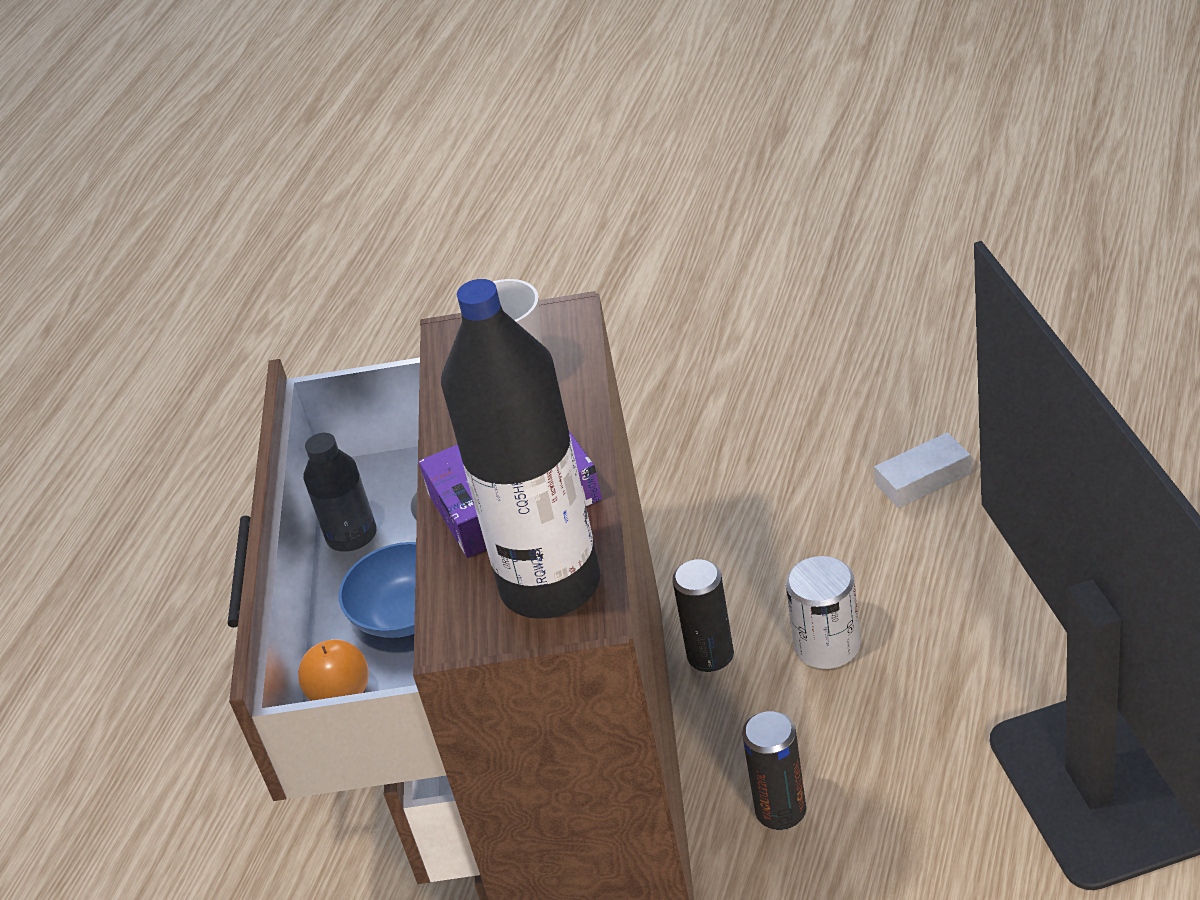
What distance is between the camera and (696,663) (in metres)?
2.090

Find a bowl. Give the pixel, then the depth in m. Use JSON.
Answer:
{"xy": [382, 591], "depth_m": 1.823}

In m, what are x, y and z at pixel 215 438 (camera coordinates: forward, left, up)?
(2.542, 0.519, 0.016)

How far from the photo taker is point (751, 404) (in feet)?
7.945

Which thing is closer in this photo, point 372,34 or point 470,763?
point 470,763

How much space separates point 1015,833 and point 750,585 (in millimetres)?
450

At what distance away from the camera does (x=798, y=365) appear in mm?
2464

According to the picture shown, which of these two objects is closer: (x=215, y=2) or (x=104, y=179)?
(x=104, y=179)

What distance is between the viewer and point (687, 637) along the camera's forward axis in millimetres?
2068

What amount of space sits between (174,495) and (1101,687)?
1.259 meters

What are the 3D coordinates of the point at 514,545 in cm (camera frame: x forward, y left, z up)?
(151.2, 6.9, -7.7)

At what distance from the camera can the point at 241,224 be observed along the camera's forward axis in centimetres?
292.1

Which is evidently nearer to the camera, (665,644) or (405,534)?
(405,534)

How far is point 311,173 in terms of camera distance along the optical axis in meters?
2.999

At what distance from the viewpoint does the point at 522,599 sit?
5.109 ft

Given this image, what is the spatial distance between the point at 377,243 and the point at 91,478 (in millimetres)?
578

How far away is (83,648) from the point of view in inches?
89.86

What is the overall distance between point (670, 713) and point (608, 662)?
475 millimetres
